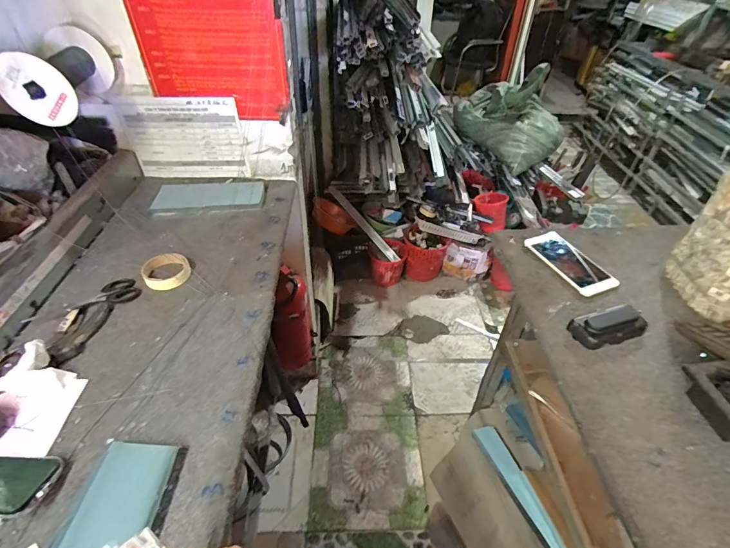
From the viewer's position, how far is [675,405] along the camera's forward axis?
1.538 feet

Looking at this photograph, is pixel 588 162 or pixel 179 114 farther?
pixel 588 162

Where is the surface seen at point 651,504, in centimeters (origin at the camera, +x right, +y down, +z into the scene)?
(29.3, 23.5, 39.1)

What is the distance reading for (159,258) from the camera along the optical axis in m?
0.778

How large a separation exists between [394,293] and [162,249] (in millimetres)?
1296

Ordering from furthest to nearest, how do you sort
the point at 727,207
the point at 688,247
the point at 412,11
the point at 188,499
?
the point at 412,11 > the point at 688,247 > the point at 727,207 > the point at 188,499

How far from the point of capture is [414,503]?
128.7 cm

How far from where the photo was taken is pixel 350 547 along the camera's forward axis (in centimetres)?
120.4

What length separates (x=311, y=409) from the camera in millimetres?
1530

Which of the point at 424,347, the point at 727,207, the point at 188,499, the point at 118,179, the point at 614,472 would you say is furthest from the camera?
the point at 424,347

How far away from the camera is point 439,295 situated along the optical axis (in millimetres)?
1989

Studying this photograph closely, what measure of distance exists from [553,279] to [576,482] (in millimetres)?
325

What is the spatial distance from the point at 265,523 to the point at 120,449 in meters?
0.915

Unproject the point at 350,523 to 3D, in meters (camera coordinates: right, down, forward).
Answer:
(-0.047, 0.815, 1.250)

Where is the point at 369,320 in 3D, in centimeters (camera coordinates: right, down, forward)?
(2.0, 22.8, 186.8)

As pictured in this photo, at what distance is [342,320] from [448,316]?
52.2cm

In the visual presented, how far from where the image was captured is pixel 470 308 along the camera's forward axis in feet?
6.398

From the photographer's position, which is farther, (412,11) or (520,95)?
(520,95)

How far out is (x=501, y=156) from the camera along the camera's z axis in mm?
2020

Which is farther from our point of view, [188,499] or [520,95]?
[520,95]

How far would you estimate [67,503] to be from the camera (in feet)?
1.544

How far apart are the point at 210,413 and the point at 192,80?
2.542 feet

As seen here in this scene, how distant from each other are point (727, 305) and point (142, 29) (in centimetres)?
115.5
